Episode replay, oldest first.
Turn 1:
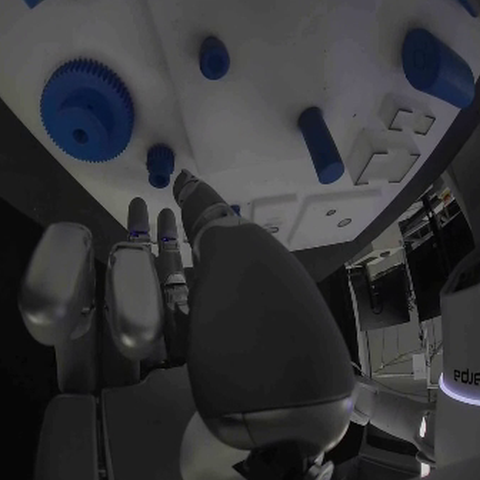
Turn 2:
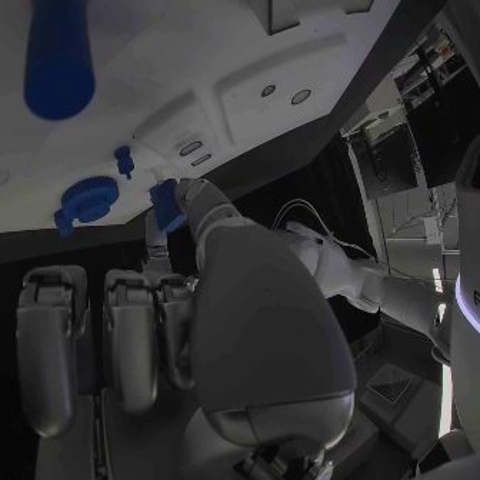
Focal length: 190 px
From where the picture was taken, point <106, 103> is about 8.4 centimetres away.
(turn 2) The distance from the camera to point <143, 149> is 15.1 centimetres.
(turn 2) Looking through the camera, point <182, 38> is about 7.7 centimetres away.
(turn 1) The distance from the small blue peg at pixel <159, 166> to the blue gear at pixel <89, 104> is 5.8 centimetres.
